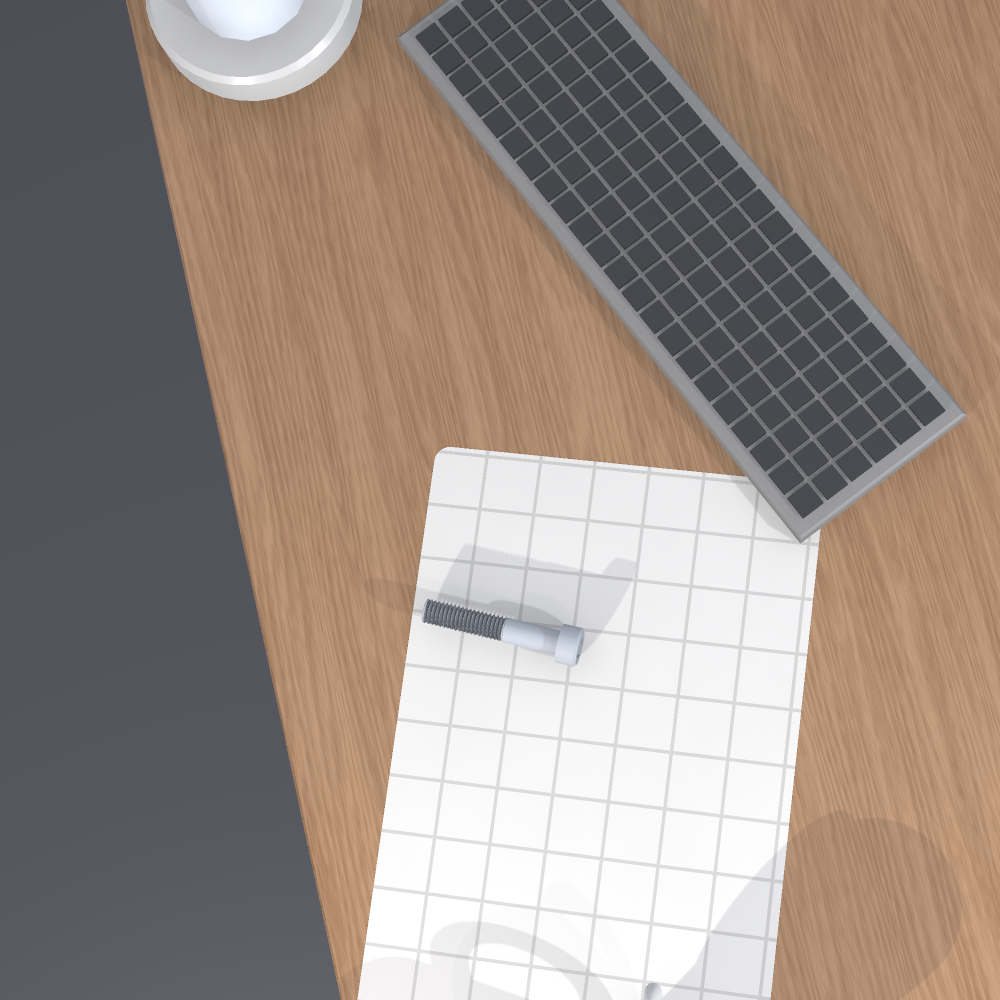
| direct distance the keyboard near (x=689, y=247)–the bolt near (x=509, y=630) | 0.27 m |
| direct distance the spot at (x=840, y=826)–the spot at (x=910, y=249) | 0.37 m |
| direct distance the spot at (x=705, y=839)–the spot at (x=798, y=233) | 0.39 m |
